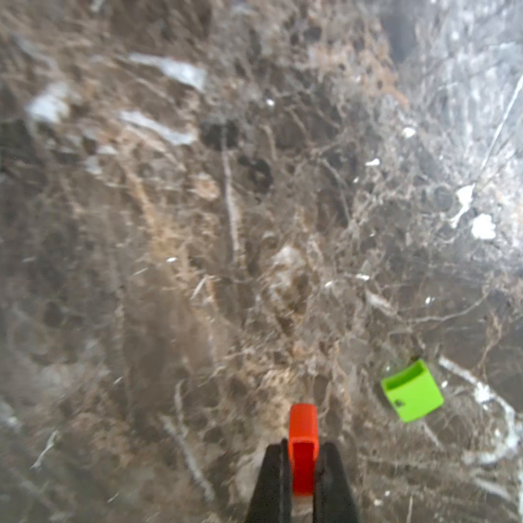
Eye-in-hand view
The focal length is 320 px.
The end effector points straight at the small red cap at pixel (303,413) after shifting 0.1cm to the right and 1.3cm up.
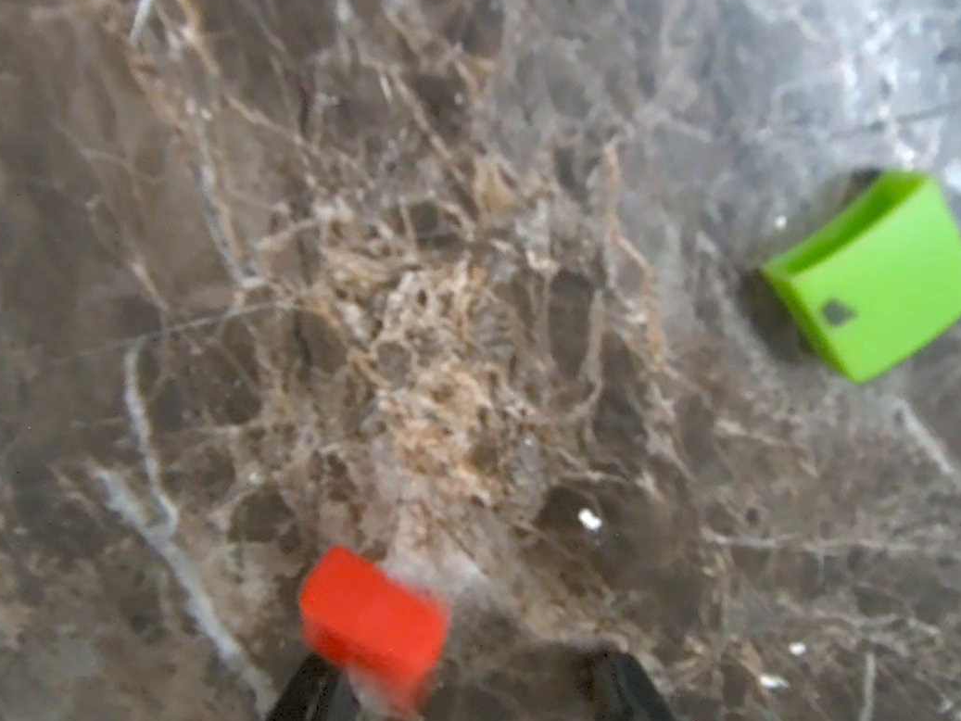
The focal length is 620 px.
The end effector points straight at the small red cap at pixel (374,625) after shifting 1.3cm to the left and 1.5cm up.
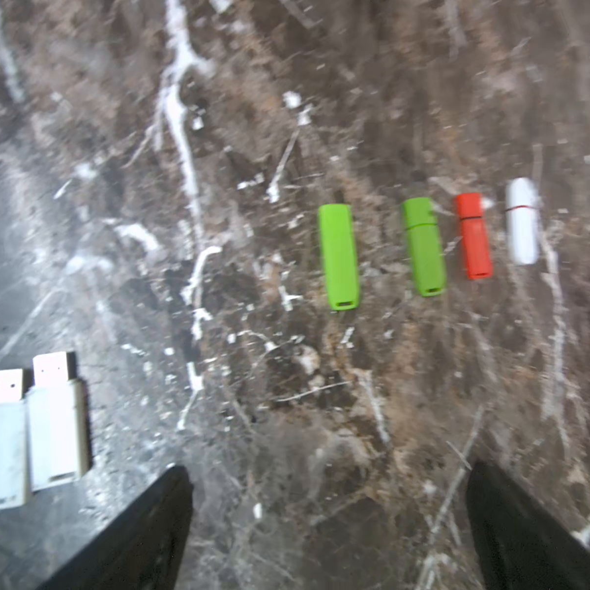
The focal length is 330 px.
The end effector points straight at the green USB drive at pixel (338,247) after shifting 0.2cm to the right and 2.4cm up.
